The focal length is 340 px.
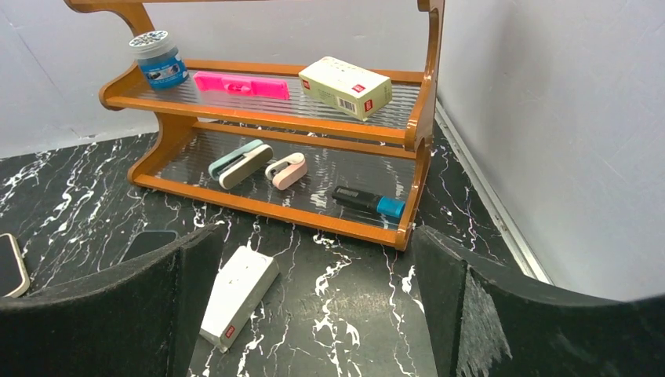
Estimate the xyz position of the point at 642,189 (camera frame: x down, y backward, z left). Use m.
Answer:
(-0.002, -0.271, -0.249)

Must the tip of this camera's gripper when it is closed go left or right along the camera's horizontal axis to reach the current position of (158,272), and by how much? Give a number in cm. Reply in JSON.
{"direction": "left", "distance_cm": 4.1}

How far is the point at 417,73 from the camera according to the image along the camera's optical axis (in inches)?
17.83

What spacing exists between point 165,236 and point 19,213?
1.087 feet

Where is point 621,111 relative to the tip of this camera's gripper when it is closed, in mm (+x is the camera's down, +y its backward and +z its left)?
(-83, -128, -245)

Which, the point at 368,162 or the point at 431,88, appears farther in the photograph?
the point at 368,162

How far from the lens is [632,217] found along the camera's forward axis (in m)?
0.284

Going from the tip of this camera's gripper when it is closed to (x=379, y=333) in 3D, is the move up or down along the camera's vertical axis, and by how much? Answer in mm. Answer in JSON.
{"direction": "down", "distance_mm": 142}

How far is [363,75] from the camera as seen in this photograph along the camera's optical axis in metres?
0.408

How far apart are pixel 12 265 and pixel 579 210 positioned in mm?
768

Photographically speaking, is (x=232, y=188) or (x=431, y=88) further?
(x=232, y=188)

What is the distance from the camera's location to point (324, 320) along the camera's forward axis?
1.320 ft

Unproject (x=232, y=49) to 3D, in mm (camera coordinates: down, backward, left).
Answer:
(-274, -649, 193)

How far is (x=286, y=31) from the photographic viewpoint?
638 millimetres

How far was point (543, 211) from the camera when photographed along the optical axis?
1.343 ft

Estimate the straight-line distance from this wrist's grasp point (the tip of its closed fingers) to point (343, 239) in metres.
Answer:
0.334

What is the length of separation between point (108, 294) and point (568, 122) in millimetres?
401

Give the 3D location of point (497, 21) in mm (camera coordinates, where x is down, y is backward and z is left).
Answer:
(-219, -433, -212)

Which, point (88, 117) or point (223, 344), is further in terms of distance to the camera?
point (88, 117)

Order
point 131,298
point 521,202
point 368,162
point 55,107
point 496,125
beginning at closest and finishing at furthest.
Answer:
point 131,298 < point 521,202 < point 496,125 < point 368,162 < point 55,107

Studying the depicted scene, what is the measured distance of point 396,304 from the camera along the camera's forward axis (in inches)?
15.91

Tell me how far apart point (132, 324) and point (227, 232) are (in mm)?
449

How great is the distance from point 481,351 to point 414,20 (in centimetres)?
69.1

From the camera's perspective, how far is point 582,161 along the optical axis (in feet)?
1.085

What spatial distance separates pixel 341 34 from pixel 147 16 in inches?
13.21

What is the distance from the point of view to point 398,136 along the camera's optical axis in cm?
36.5

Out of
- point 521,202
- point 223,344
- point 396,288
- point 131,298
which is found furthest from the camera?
point 521,202
